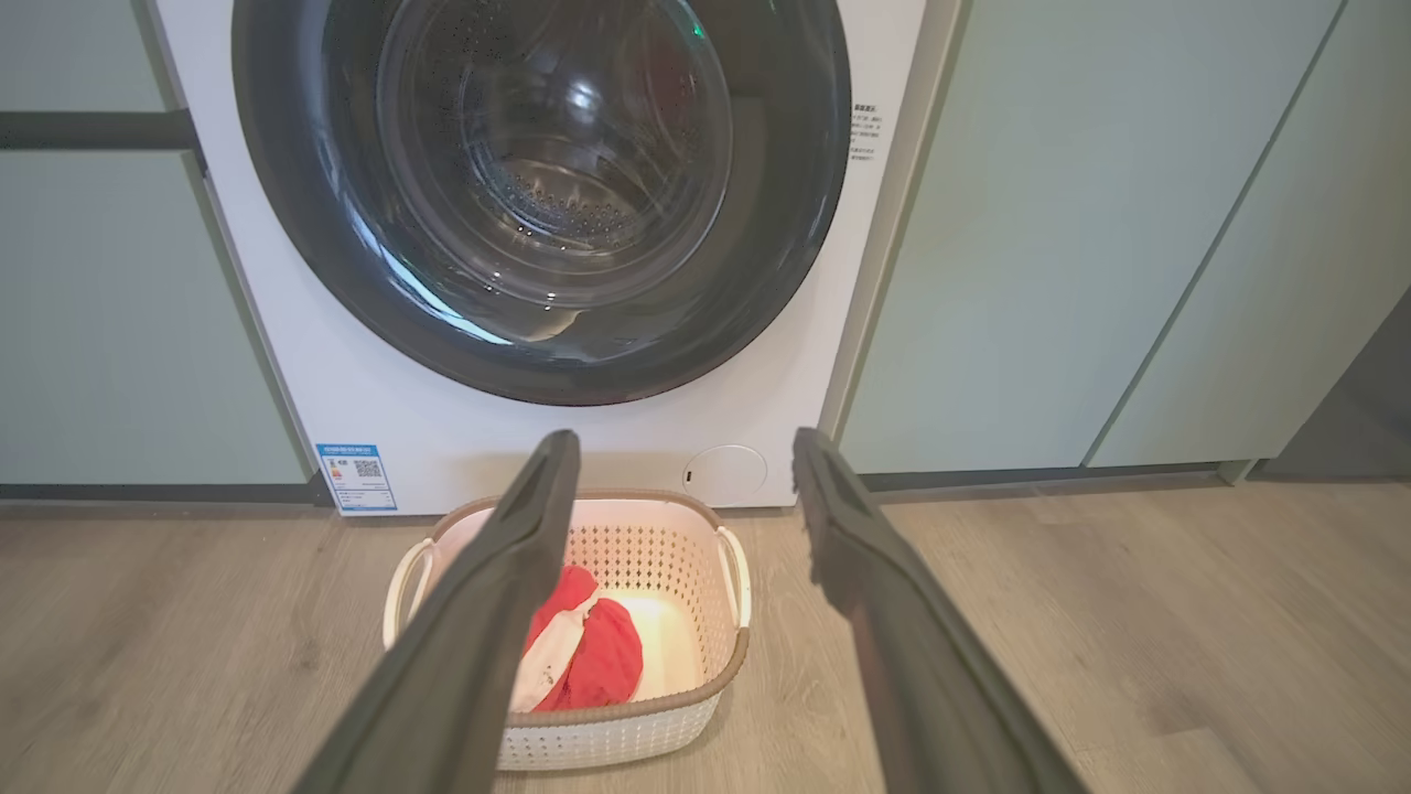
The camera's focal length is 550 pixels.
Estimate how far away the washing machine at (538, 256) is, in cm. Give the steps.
Real size ~ 59.5 cm
Opposite edges: (235, 256), (860, 256)
Size in pixels = 860 - 235 = 625 px
Depth = focal length * real size / size in pixels = 550 * 59.5 / 625 = 52.4 cm
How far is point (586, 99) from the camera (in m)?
0.468
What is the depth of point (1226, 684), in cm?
61.5
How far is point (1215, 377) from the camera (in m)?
0.752
